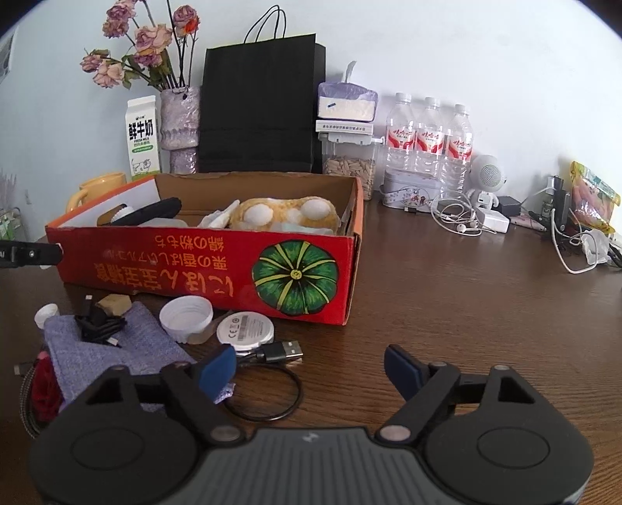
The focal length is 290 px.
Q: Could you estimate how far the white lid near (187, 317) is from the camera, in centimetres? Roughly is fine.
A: Roughly 20cm.
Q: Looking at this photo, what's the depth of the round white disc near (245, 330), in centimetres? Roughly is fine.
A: About 20cm from the camera.
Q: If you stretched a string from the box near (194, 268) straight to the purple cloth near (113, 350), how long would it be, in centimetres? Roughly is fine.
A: Estimated: 9cm.
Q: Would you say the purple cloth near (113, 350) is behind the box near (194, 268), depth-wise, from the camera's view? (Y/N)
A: N
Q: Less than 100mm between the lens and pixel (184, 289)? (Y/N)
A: N
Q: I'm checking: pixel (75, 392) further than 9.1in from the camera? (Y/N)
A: N
